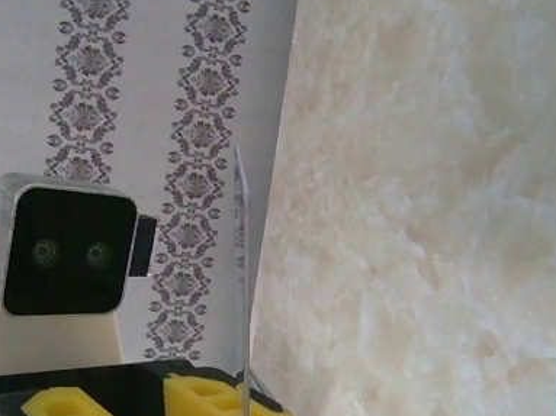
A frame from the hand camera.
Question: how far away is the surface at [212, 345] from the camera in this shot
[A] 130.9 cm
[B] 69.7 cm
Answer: B

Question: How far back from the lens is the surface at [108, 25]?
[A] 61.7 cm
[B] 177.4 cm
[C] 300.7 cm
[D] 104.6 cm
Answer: A

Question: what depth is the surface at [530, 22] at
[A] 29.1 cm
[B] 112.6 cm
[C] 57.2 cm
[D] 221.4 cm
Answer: A

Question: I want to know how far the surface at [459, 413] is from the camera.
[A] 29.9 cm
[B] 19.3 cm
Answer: A

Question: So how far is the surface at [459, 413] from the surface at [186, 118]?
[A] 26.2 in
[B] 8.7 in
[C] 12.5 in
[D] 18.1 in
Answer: D

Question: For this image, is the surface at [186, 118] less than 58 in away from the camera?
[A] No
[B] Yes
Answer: B

